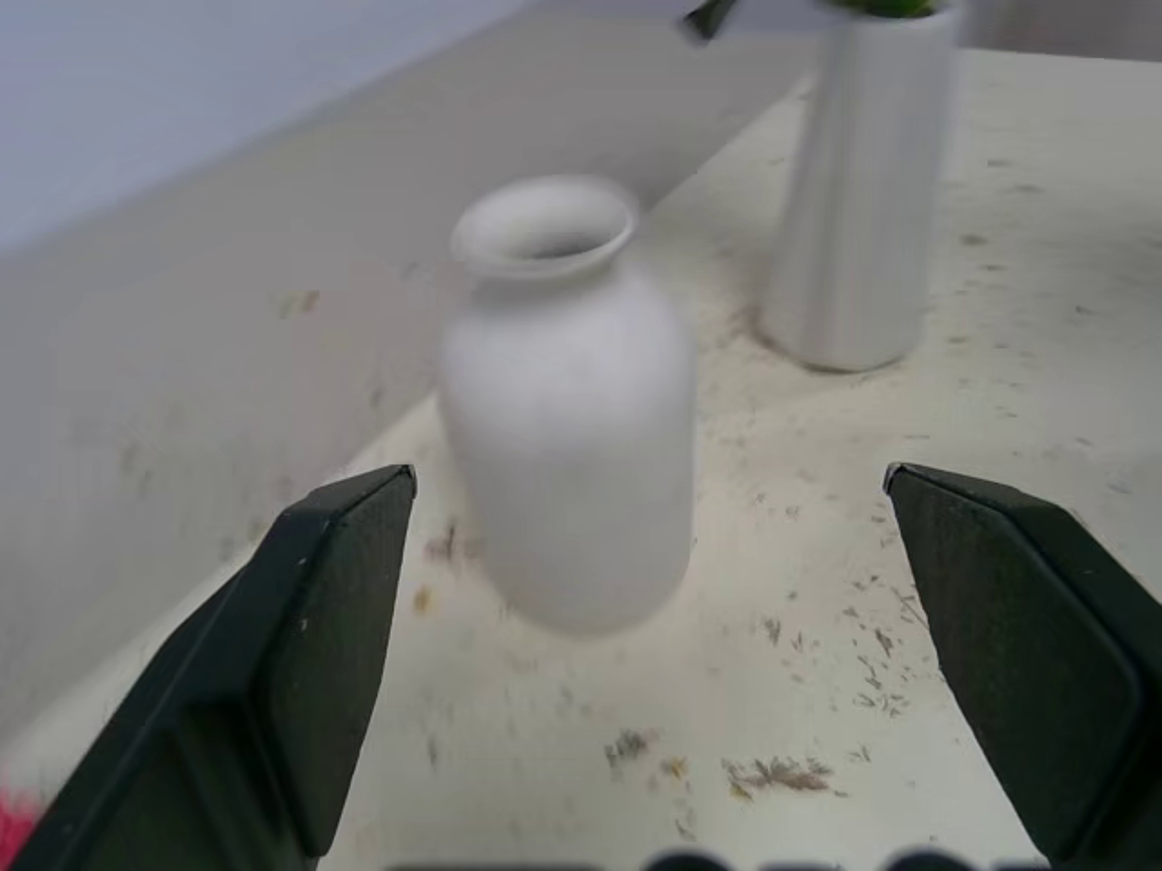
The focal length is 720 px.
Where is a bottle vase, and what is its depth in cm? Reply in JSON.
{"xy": [565, 418], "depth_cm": 17.6}
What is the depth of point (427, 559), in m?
0.267
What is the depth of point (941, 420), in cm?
29.7
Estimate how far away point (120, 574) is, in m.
0.276
